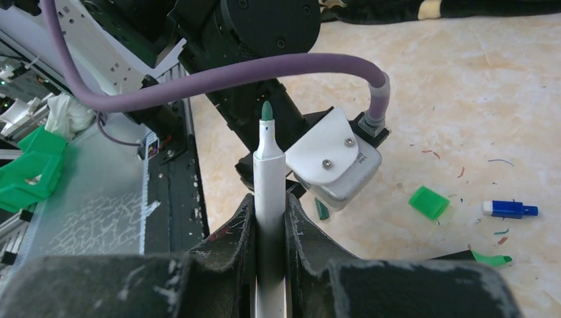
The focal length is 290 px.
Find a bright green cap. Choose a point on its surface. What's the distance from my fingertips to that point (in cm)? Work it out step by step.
Where the fingertips would meet: pixel (273, 200), depth ≈ 14.9 cm
Bright green cap: pixel (427, 201), depth ≈ 30.0 cm
Forward = object depth − fingertip depth = 30.0 − 14.9 = 15.1 cm
Right of the fingertips ≈ 15.9 cm
Down from the fingertips ≈ 2.2 cm
Straight-line distance = √(forward² + right² + down²) = √(15.1² + 15.9² + 2.2²) = 22.0 cm
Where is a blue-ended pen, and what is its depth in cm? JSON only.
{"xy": [499, 209], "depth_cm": 26.6}
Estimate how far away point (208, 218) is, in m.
0.45
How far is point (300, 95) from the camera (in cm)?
51.0
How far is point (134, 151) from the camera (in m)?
0.67
